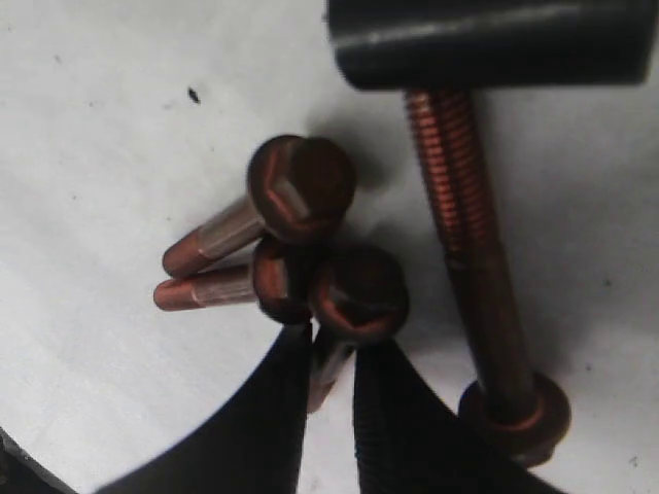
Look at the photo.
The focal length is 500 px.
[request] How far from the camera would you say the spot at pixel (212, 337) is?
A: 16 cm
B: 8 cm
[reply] A
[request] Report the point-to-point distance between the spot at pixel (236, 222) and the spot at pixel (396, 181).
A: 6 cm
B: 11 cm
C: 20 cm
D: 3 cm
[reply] D
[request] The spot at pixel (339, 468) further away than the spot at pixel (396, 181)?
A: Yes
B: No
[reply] A
